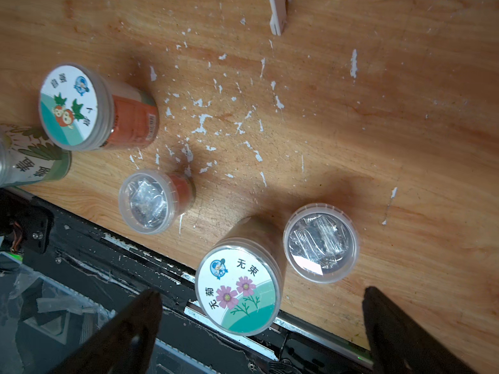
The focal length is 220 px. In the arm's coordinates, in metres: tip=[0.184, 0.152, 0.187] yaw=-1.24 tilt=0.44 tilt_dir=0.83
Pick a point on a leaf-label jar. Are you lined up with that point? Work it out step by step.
Leaf-label jar: at (9, 156)
Spot straight below the gripper: (287, 222)
Error right in the image: about -0.344 m
Error up in the image: about 0.057 m
Image right, in the arm's axes = (cos(yaw), sin(yaw)) = (cos(-1.24), sin(-1.24)) = (0.325, -0.946)
Image up, in the arm's axes = (-sin(yaw), cos(yaw)) = (0.946, 0.325)
Move = error right * image right + error up * image up = -0.344 * (0.325, -0.946) + 0.057 * (0.946, 0.325) = (-0.058, 0.344) m
Goal = tip + move = (0.184, 0.152) + (-0.058, 0.344) = (0.126, 0.496) m
Distance to move = sqrt((-0.058)^2 + 0.344^2) = 0.349 m
Lined up (within 0.02 m)? 0.349 >= 0.02, so no
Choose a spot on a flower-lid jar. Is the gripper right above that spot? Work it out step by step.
Flower-lid jar: at (239, 285)
Spot straight below the gripper: (287, 222)
Error right in the image: about -0.040 m
Error up in the image: about -0.051 m
Image right, in the arm's axes = (cos(yaw), sin(yaw)) = (cos(-1.24), sin(-1.24)) = (0.325, -0.946)
Image up, in the arm's axes = (-sin(yaw), cos(yaw)) = (0.946, 0.325)
Move = error right * image right + error up * image up = -0.040 * (0.325, -0.946) + (-0.051) * (0.946, 0.325) = (-0.061, 0.021) m
Goal = tip + move = (0.184, 0.152) + (-0.061, 0.021) = (0.123, 0.173) m
Distance to move = sqrt((-0.061)^2 + 0.021^2) = 0.065 m
Lined up (within 0.02 m)? 0.065 >= 0.02, so no
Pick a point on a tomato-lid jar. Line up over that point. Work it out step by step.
Tomato-lid jar: at (74, 105)
Spot straight below the gripper: (287, 222)
Error right in the image: about -0.217 m
Error up in the image: about 0.106 m
Image right, in the arm's axes = (cos(yaw), sin(yaw)) = (cos(-1.24), sin(-1.24)) = (0.325, -0.946)
Image up, in the arm's axes = (-sin(yaw), cos(yaw)) = (0.946, 0.325)
Move = error right * image right + error up * image up = -0.217 * (0.325, -0.946) + 0.106 * (0.946, 0.325) = (0.030, 0.240) m
Goal = tip + move = (0.184, 0.152) + (0.030, 0.240) = (0.214, 0.392) m
Distance to move = sqrt(0.030^2 + 0.240^2) = 0.242 m
Lined up already (within 0.02 m)? 0.242 >= 0.02, so no
